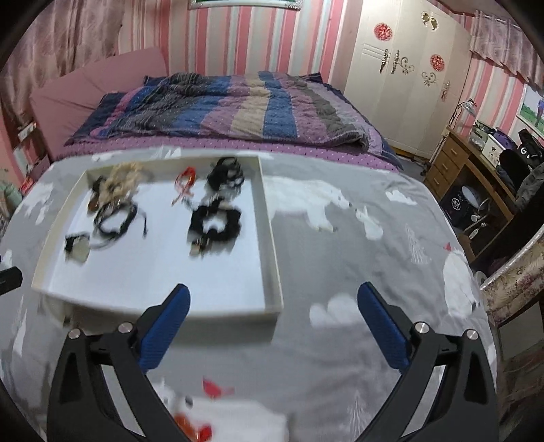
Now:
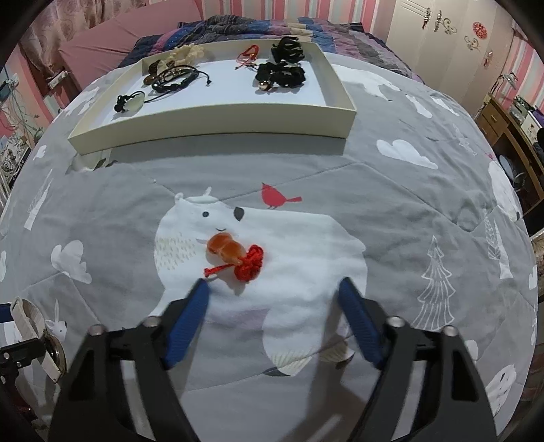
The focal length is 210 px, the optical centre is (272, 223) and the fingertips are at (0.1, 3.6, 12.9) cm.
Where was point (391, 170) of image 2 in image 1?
[322, 343]
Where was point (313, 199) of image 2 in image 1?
[244, 389]
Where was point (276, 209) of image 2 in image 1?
[216, 399]
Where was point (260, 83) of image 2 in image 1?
[193, 243]
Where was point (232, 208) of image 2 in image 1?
[183, 396]
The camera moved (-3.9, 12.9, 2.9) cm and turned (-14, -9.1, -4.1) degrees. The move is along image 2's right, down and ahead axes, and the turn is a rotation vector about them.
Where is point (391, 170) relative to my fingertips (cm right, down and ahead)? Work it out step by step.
Match in image 1: (322, 343)
Lens distortion: too large to triangulate
Depth by eye ≈ 16.9 cm
Right of the camera ≈ 11.2 cm
Down from the camera ≈ -5.0 cm
From the fingertips = (right, down, depth) - fingertips = (11.2, -5.0, 16.9) - (0.1, 3.6, 12.9) = (11.1, -8.6, 4.0) cm
If I closed now, would that point be between the fingertips? no
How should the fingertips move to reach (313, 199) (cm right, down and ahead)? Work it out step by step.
Match in image 1: (244, 389)
Lens distortion: too large to triangulate
Depth by eye ≈ 15.1 cm
Right of the camera = (x - centre x) * depth / focal length = (313 - 272) * 15.1 / 210 = 2.9 cm
Down from the camera = (y - centre y) * depth / focal length = (199 - 223) * 15.1 / 210 = -1.7 cm
From the fingertips = (right, down, depth) - fingertips = (2.9, -1.7, 15.1) - (0.1, 3.6, 12.9) = (2.8, -5.3, 2.2) cm
If I closed now, would that point be between the fingertips? no
